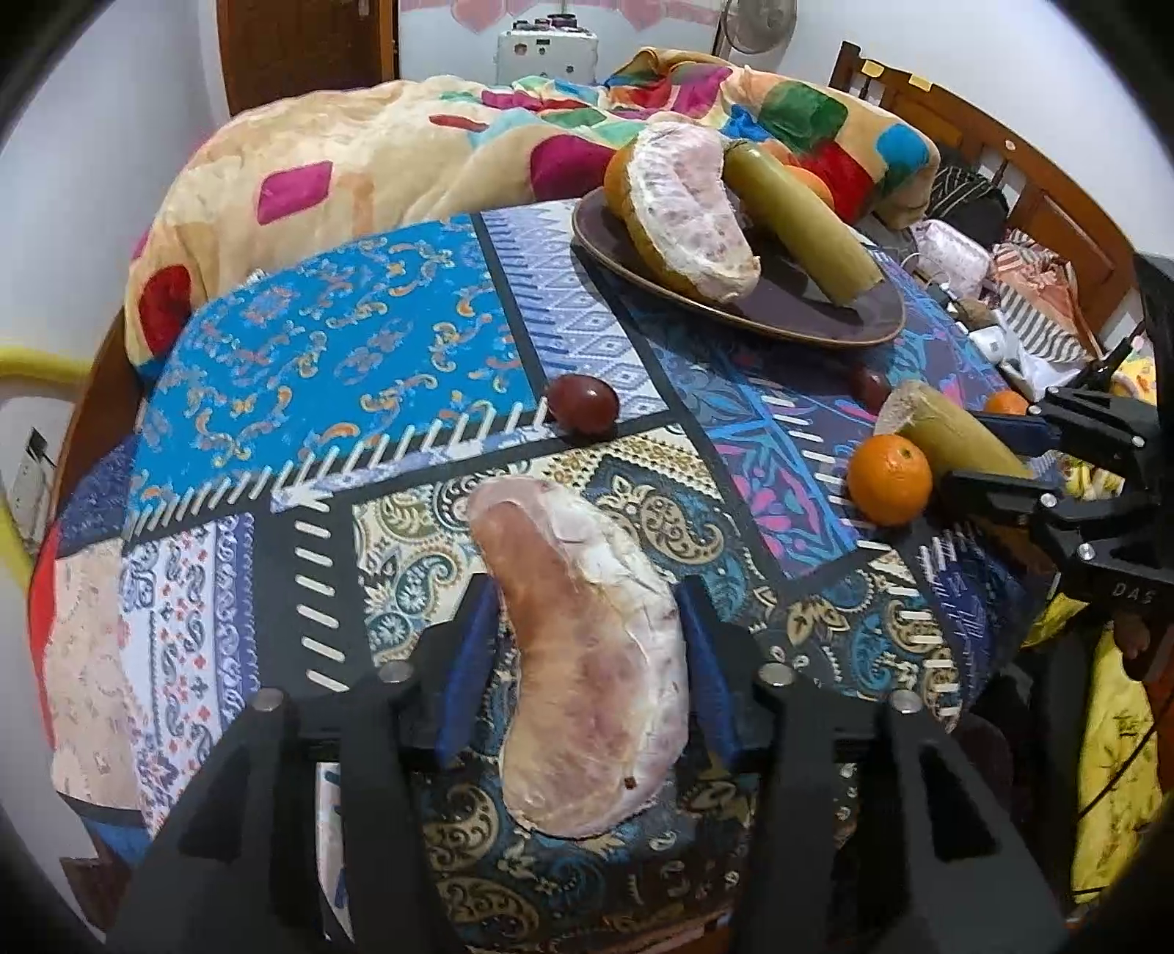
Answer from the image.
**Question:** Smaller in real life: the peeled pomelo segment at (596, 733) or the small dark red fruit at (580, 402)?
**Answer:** small dark red fruit

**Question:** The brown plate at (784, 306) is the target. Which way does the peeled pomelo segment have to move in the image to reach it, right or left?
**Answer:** right

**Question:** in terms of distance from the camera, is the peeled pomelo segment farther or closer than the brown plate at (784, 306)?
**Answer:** closer

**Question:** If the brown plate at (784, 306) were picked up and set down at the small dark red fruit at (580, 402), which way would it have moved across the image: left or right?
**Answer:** left

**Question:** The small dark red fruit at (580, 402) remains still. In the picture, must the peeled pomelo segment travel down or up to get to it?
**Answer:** up

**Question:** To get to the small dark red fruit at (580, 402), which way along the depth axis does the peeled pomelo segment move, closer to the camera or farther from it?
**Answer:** farther

